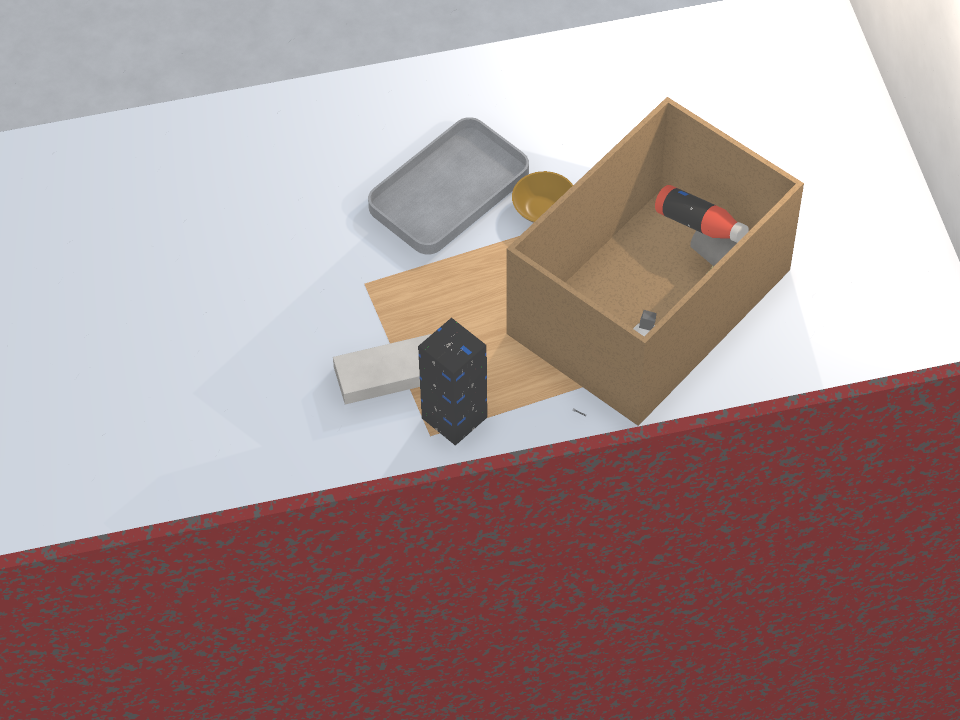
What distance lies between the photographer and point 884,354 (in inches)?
150.27

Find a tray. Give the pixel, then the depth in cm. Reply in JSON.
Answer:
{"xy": [448, 185], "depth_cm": 400.3}

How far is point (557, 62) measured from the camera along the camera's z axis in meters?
4.150

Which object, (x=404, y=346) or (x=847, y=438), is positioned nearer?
(x=847, y=438)

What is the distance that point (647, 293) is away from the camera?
388.0cm

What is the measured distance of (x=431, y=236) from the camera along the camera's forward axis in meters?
3.946

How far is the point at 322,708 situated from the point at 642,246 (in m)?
0.887

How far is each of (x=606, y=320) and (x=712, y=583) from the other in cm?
41.2

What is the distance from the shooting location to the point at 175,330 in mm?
3853

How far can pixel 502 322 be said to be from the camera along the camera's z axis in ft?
12.649

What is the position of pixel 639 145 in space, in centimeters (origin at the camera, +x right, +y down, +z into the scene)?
(24.4, -32.8, 382.0)

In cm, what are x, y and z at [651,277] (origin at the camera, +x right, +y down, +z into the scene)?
(26.8, -12.9, 389.7)

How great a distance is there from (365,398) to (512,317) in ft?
0.836

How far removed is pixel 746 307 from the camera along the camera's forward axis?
12.594 ft

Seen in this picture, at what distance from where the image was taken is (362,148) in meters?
4.051

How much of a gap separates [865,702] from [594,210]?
3.119ft

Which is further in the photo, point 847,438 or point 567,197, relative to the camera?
point 567,197
